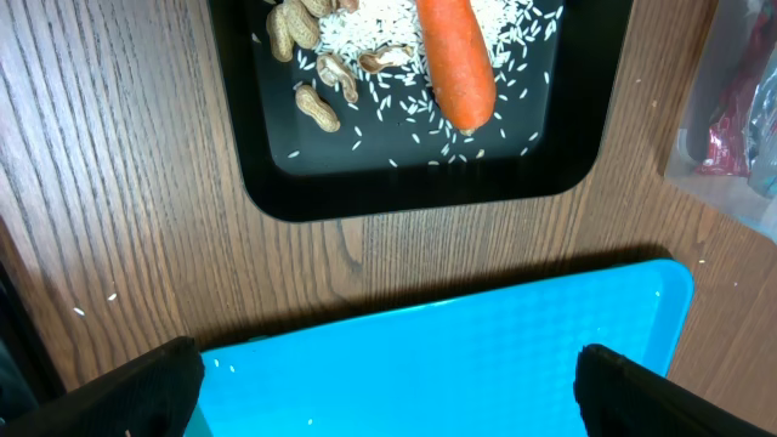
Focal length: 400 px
Input: What lateral offset do the fingertips have to make up to be aligned with the carrot at pixel (457,52) (cm)? Just the number. Positive means left.
Output: -3.2
Input: Am I, at my fingertips, closer than 30 centimetres to the black tray at pixel (338,182)?
Output: yes
Input: What's the approach distance from the fingertips to the carrot at pixel (457,52) (cm)? Just the number.
Output: 13.2
